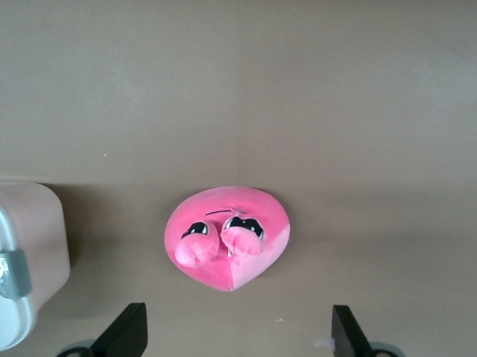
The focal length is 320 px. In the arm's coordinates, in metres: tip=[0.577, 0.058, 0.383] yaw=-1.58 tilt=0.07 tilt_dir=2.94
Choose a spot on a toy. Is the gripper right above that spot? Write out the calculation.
Toy: at (226, 232)
Where the gripper would land: (257, 202)
Gap right in the picture ≈ -0.034 m
Gap up in the picture ≈ -0.019 m
Picture right, in the arm's axes = (cos(yaw), sin(yaw)) = (cos(-1.58), sin(-1.58)) = (-0.009, -1.000)
Picture up, in the arm's axes = (-sin(yaw), cos(yaw)) = (1.000, -0.009)
Move = gap right * picture right + gap up * picture up = -0.034 * (-0.009, -1.000) + (-0.019) * (1.000, -0.009) = (-0.019, 0.034) m
Goal = tip + move = (0.577, 0.058) + (-0.019, 0.034) = (0.558, 0.092) m
Distance to move = sqrt((-0.019)^2 + 0.034^2) = 0.039 m
Lined up (within 0.02 m)? 0.039 >= 0.02, so no
